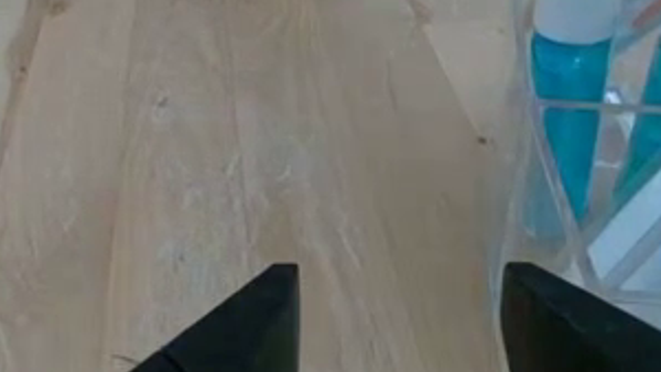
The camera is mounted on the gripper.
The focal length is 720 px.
the camera and the spot at pixel <168, 188> more than 48 cm apart? Reply YES or NO. NO
Q: distance between the spot at pixel <16, 221> and the spot at pixel <230, 95>? I need it in centimeters. 10.1 cm
Which lies at the greater depth: the spot at pixel <1, 91> or the spot at pixel <16, 221>? the spot at pixel <1, 91>
Which is further off, the spot at pixel <133, 329> or the spot at pixel <441, 186>? the spot at pixel <441, 186>
Compute the depth of the spot at pixel <208, 139> in camera coordinates. I need it in centimeters. 28.7 cm
Tell me how far into the scene the spot at pixel <230, 95> sits, measured from the camera. I need it in centimeters. 30.9 cm
How far is the spot at pixel <441, 186> located from the spot at pixel <168, 188>? I need it in centimeters. 10.2 cm
